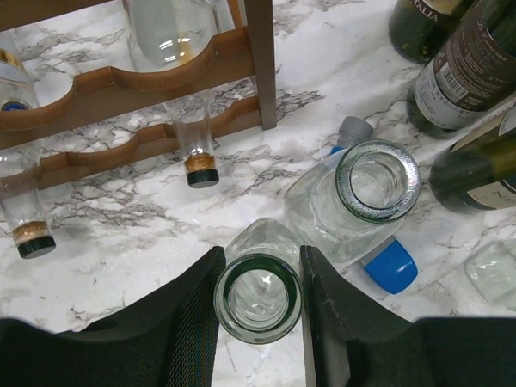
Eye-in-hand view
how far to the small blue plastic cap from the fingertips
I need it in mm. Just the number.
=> 237
